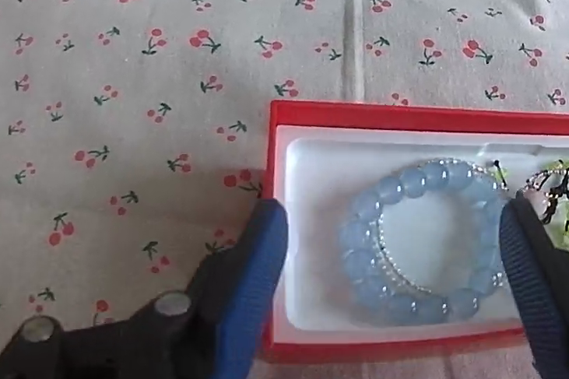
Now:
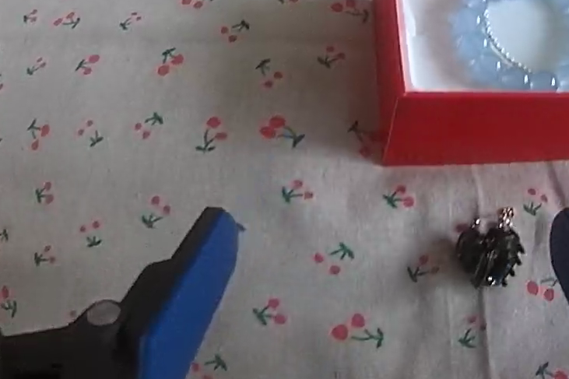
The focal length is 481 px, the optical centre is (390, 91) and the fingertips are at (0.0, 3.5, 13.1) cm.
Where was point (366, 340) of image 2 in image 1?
out of view
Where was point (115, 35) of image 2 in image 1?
[10, 187]
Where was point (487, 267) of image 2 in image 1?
out of view
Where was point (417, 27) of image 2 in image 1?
[301, 240]
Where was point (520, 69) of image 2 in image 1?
[410, 292]
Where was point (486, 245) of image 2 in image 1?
out of view
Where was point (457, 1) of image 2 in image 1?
[348, 207]
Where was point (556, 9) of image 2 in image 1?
[465, 204]
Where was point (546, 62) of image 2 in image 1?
[443, 276]
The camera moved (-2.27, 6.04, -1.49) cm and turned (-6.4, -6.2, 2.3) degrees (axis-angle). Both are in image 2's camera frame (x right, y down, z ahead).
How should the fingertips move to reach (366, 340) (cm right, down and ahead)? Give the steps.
In image 1: out of view, so can't triangulate
Depth by eye ≈ 15.5 cm
Right of the camera ≈ -0.9 cm
Down from the camera ≈ 8.9 cm
Offset = (right, down, depth) - fingertips = (-0.9, 8.9, 15.5) - (0.0, 3.5, 13.1) = (-0.9, 5.4, 2.4) cm
Is that point where the fingertips would close? no
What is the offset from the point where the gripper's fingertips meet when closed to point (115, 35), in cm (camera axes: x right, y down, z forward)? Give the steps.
In image 1: (10, 187)
Lens distortion: too large to triangulate
Depth by eye ≈ 21.1 cm
Right of the camera ≈ -13.7 cm
Down from the camera ≈ -2.8 cm
Offset = (right, down, depth) - fingertips = (-13.7, -2.8, 21.1) - (0.0, 3.5, 13.1) = (-13.7, -6.3, 8.0) cm
Is that point where the fingertips would close? no
